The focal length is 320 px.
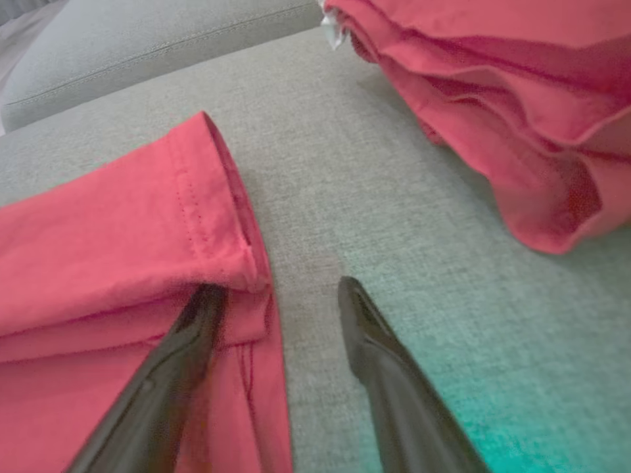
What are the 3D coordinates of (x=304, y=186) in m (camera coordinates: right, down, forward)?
(-0.005, -0.019, 0.128)

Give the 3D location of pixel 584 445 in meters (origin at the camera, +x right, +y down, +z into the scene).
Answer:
(0.059, 0.046, 0.072)

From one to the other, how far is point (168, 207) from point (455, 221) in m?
0.094

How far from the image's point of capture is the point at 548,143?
0.087 meters

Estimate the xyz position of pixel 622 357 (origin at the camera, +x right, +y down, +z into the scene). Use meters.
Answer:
(0.074, 0.029, 0.082)

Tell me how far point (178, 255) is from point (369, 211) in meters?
0.066

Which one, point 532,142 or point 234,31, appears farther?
point 234,31

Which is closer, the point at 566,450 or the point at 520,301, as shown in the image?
the point at 566,450

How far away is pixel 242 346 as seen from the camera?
8.9 cm

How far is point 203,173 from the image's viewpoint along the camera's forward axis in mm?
110

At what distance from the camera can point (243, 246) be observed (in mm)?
96

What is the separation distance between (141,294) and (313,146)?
9.2cm

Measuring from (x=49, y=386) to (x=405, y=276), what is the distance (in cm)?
11.7

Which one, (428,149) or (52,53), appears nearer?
(428,149)

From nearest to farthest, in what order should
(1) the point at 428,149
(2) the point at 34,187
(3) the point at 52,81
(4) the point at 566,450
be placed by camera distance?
(4) the point at 566,450, (1) the point at 428,149, (2) the point at 34,187, (3) the point at 52,81

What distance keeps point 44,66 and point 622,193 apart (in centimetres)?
57.4

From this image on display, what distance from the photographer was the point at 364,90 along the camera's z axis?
0.165 meters

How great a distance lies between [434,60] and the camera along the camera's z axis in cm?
11.0

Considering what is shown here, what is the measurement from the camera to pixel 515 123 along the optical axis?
9.3 cm

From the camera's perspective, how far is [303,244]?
0.110 meters

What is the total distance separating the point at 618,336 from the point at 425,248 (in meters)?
0.051

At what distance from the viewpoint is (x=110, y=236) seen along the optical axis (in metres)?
0.100

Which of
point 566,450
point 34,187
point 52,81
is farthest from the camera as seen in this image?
point 52,81
